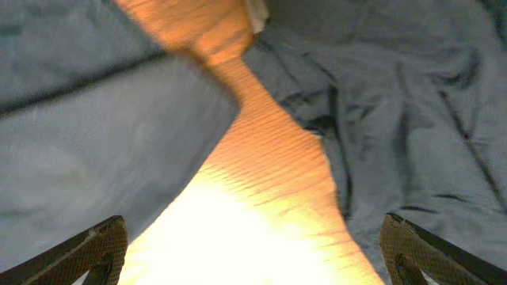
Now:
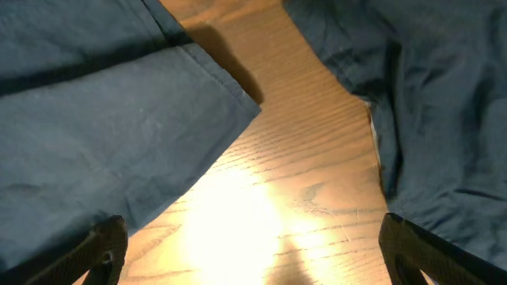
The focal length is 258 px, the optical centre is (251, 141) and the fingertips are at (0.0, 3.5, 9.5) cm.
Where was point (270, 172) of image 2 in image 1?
[241, 202]
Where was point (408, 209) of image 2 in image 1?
[364, 227]
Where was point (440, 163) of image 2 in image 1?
[383, 184]
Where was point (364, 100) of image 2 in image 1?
[315, 134]
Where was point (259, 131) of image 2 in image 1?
[227, 165]
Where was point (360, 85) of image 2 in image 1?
[311, 121]
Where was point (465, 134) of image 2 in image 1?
[399, 158]
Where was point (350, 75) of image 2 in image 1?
[302, 113]
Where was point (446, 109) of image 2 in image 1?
[381, 138]
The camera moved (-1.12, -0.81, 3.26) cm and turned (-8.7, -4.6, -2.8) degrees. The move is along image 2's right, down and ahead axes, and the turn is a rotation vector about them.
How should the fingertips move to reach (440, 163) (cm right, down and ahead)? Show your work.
In image 1: (383, 184)
Lens distortion: small
Without the rotation = (383, 184) rotated by (8.7, 4.6, 2.8) degrees = (407, 153)
Disparity in x = 407 - 440 = -33 px
Pixels from centre = 407 - 251 = 156 px
Depth = (focal length * move right - pixels from centre * move ahead) / disparity = (258 * (-1.12) - 156 * 3.26) / (-33) = (-288.96 - 508.56) / (-33) = -797.52 / (-33) = 24.2 cm
Right of the camera ~ 18.0 cm
Down from the camera ~ 2.1 cm
From the fingertips = (right, down, depth) - fingertips = (18.0, 2.1, 24.2) - (0.0, 3.5, 9.5) = (18.0, -1.4, 14.7) cm
If I closed now, would that point be between the fingertips? no
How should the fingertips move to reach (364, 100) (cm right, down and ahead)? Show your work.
In image 1: (315, 134)
Lens distortion: small
Without the rotation = (315, 134) rotated by (8.7, 4.6, 2.8) degrees = (340, 97)
Disparity in x = 340 - 364 = -24 px
Pixels from centre = 340 - 251 = 89 px
Depth = (focal length * move right - pixels from centre * move ahead) / disparity = (258 * (-1.12) - 89 * 3.26) / (-24) = (-288.96 - 290.14) / (-24) = -579.1 / (-24) = 24.1 cm
Right of the camera ~ 10.7 cm
Down from the camera ~ -3.9 cm
From the fingertips = (right, down, depth) - fingertips = (10.7, -3.9, 24.1) - (0.0, 3.5, 9.5) = (10.7, -7.4, 14.6) cm
If I closed now, would that point be between the fingertips? no
